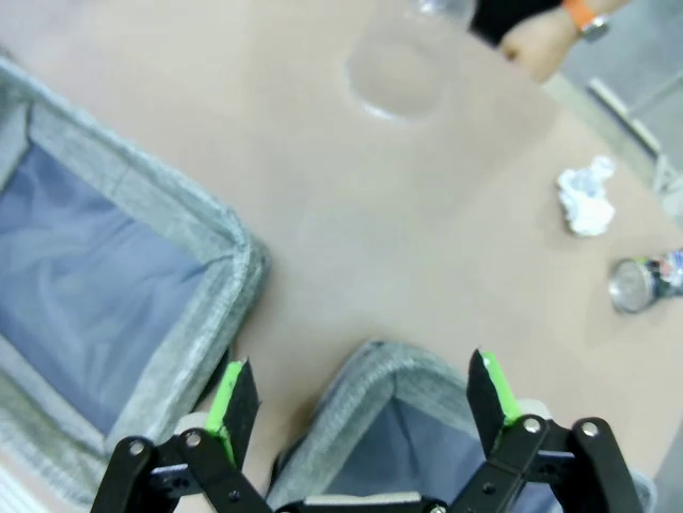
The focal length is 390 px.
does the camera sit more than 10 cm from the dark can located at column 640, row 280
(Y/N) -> Y.
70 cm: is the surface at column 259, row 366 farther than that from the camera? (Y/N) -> N.
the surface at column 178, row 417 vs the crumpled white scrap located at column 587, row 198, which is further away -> crumpled white scrap located at column 587, row 198
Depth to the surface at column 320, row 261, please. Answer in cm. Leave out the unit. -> 27.9
